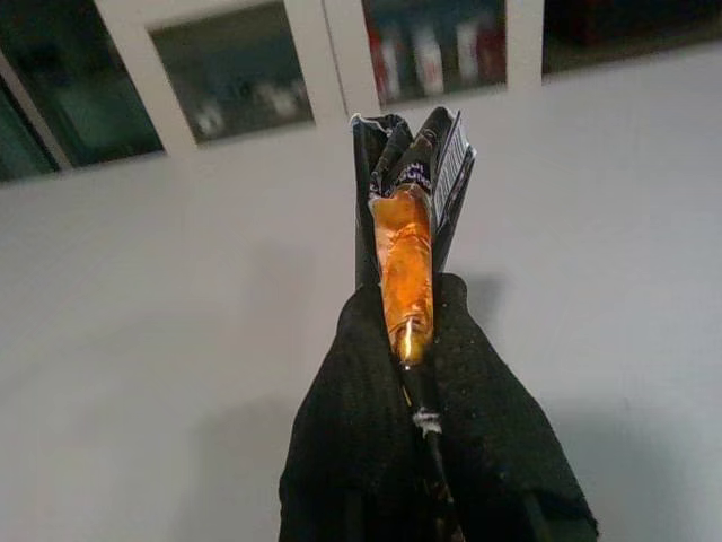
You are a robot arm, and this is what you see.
Measured from the camera, the farther of the spot at (x=679, y=337) and the spot at (x=512, y=402) is the spot at (x=679, y=337).
Between the spot at (x=257, y=320) and the spot at (x=297, y=52), the one more in the foreground is the spot at (x=257, y=320).
The vector from the spot at (x=257, y=320) to the spot at (x=297, y=52) has a length of 67.4 cm.
The spot at (x=468, y=492) appears at a camera distance of 6.1 cm.
